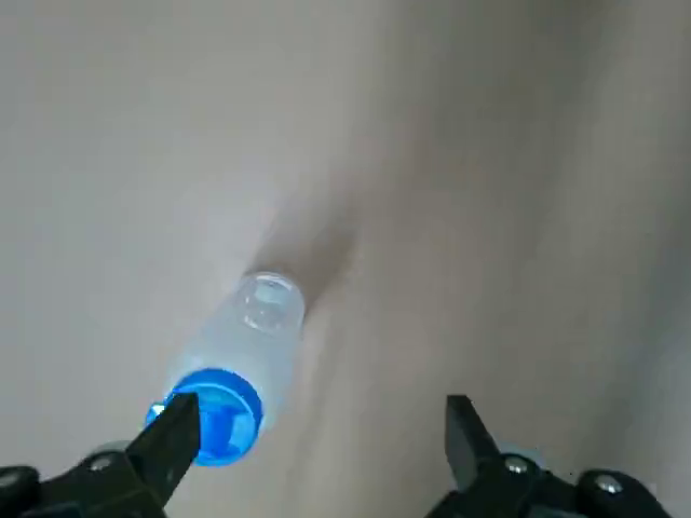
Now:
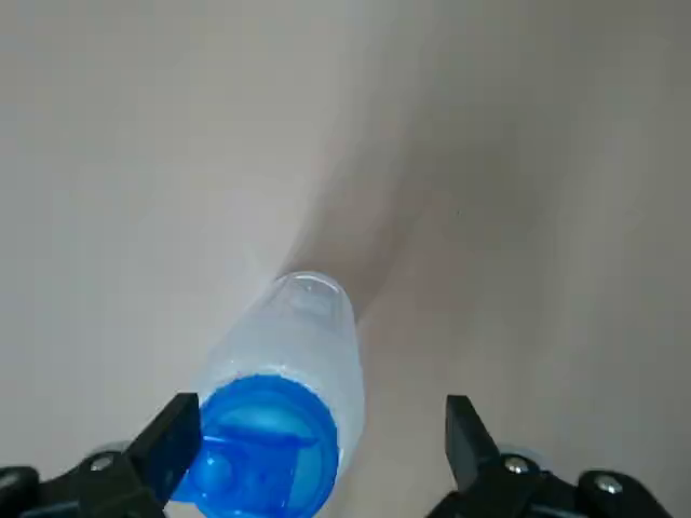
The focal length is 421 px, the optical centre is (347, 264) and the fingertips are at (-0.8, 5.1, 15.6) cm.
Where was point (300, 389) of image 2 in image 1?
[238, 379]
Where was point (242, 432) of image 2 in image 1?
[212, 408]
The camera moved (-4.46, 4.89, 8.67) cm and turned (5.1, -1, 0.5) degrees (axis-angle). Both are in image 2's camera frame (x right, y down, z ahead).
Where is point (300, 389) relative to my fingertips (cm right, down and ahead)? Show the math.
In image 1: (238, 379)
Lens distortion: small
Corrected for the turn = (238, 379) rotated by (-5.1, 1, -0.5) degrees = (244, 421)
Disparity in x = 244 - 300 = -56 px
Pixels from centre = 244 - 347 = -103 px
Depth = (focal length × move right - pixels from centre × move ahead) / disparity = (421 × (-4.46) - (-103) × 8.67) / (-56) = (-1877.66 - (-893.01)) / (-56) = -984.65 / (-56) = 17.6 cm
Right of the camera = (x - centre x) × depth / focal length = (300 - 347) × 17.6 / 421 = -2.0 cm
Down from the camera = (y - centre y) × depth / focal length = (389 - 264) × 17.6 / 421 = 5.2 cm
From the fingertips = (right, down, depth) - fingertips = (-2.0, 5.2, 17.6) - (-0.8, 5.1, 15.6) = (-1.2, 0.1, 2.0) cm
Between the fingers? no
